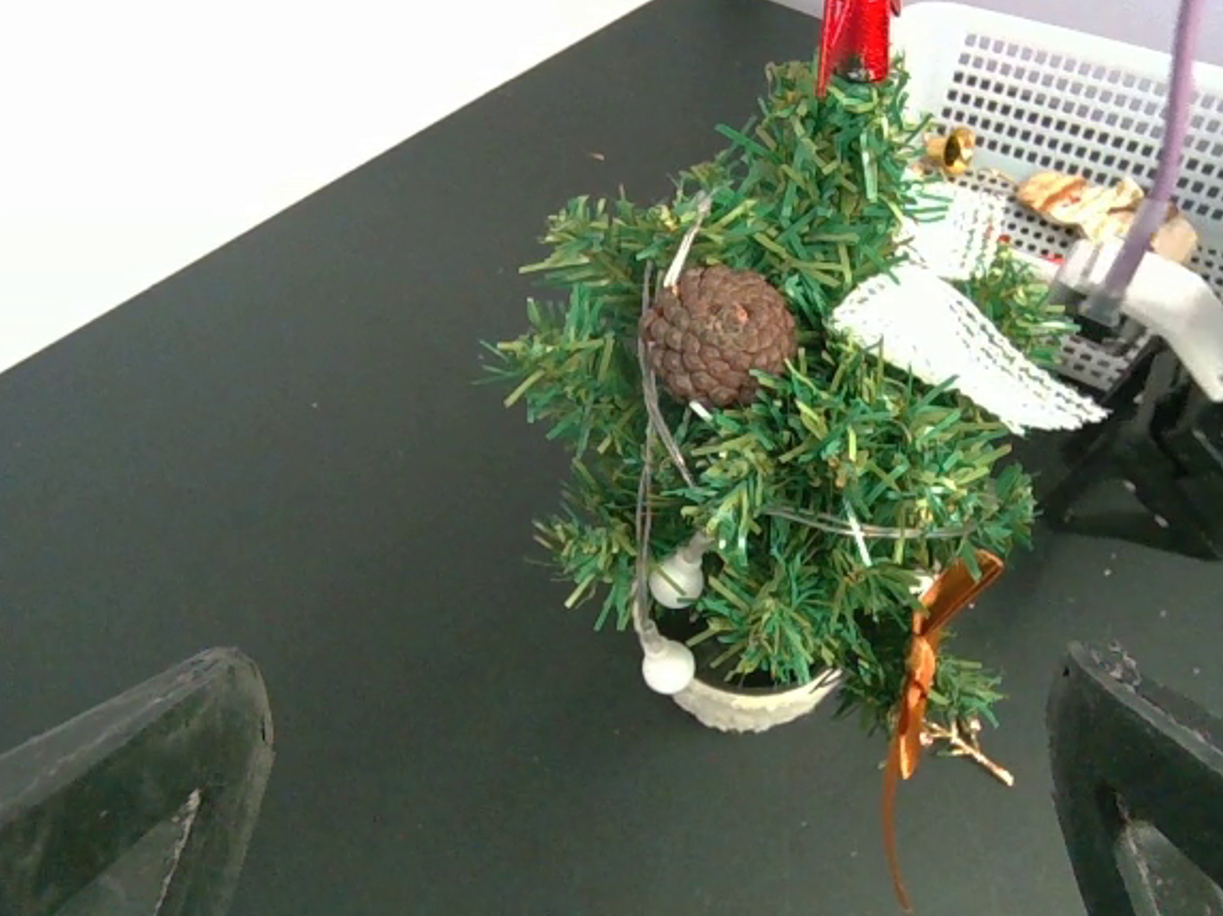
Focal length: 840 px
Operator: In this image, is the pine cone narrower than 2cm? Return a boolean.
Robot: false
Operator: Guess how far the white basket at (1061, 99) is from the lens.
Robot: approx. 61.3cm
